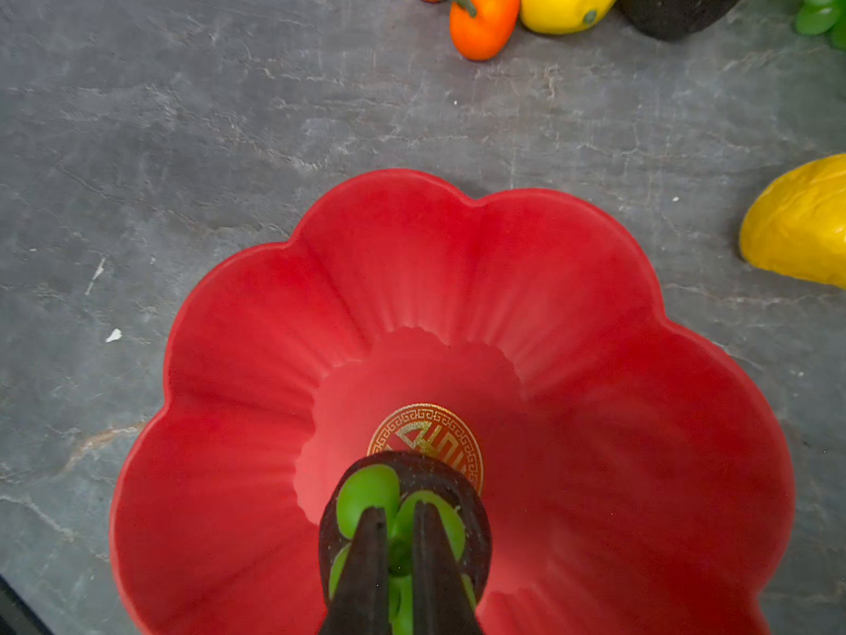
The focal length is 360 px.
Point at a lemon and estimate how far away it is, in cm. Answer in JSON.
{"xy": [546, 20], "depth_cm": 20.6}
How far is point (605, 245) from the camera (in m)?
0.15
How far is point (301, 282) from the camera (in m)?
0.18
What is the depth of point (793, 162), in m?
0.19
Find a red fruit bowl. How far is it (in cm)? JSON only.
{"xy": [457, 327], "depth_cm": 19.4}
